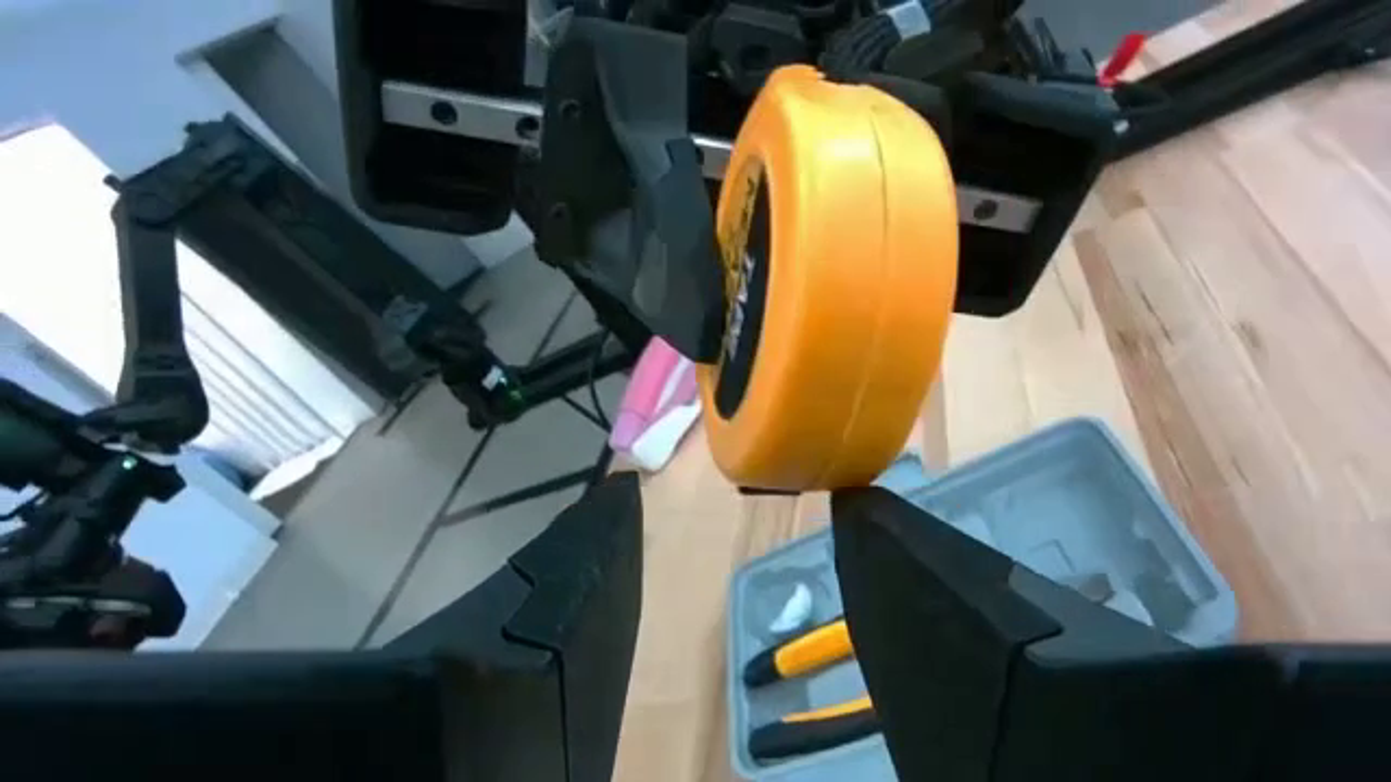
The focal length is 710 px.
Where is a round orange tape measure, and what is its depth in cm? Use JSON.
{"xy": [837, 194], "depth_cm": 8.5}
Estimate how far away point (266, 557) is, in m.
3.841
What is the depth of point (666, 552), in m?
0.487
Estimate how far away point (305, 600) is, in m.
3.170
